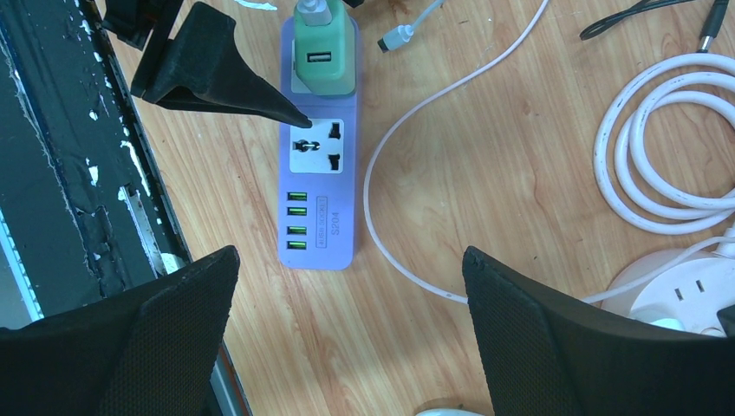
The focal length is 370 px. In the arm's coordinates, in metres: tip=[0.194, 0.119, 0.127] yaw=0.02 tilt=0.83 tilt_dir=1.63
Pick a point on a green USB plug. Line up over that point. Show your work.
Green USB plug: at (322, 41)
Where the gripper would land: (363, 227)
Error right in the picture ≈ -0.016 m
Error up in the picture ≈ 0.099 m
Picture right, in the arm's axes = (cos(yaw), sin(yaw)) = (cos(0.02), sin(0.02)) = (1.000, 0.020)
Picture up, in the arm's axes = (-sin(yaw), cos(yaw)) = (-0.020, 1.000)
Move = error right × picture right + error up × picture up = -0.016 × (1.000, 0.020) + 0.099 × (-0.020, 1.000) = (-0.018, 0.099) m
Target = tip + move = (0.194, 0.119) + (-0.018, 0.099) = (0.176, 0.218) m
Distance to move = √((-0.018)² + 0.099²) = 0.101 m
Lined up before moving (within 0.02 m)? 0.101 ≥ 0.02, so no
